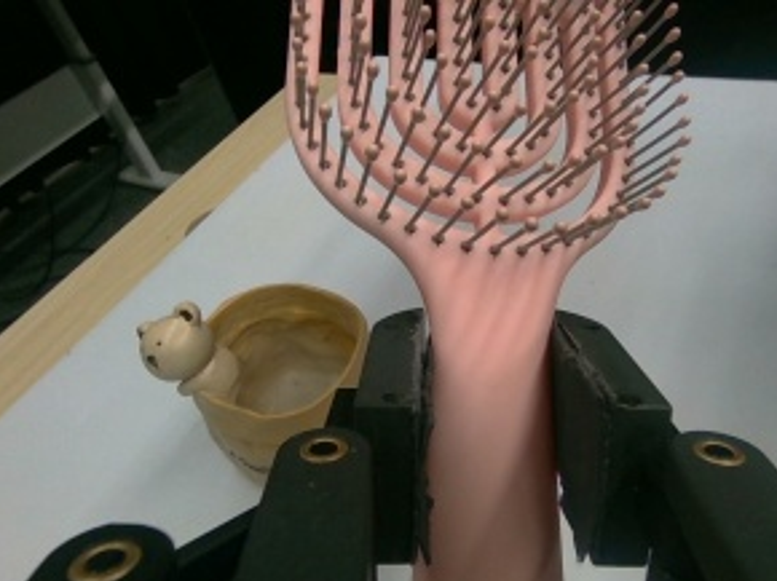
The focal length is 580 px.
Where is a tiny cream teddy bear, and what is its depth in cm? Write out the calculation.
Position in the image: (186, 357)
Endpoints: (158, 318), (214, 394)
Span in pixels = √((214 − 158)² + (394 − 318)²) = 94 px
Physical span ≈ 3.5 cm
Depth = focal length × physical span ÷ span in pixels = 580 × 3.5 ÷ 94 = 21.6 cm
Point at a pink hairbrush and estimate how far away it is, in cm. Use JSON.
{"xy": [448, 167], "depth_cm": 9.5}
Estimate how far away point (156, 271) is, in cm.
40.5
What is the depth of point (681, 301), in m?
0.319
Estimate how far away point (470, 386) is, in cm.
9.2
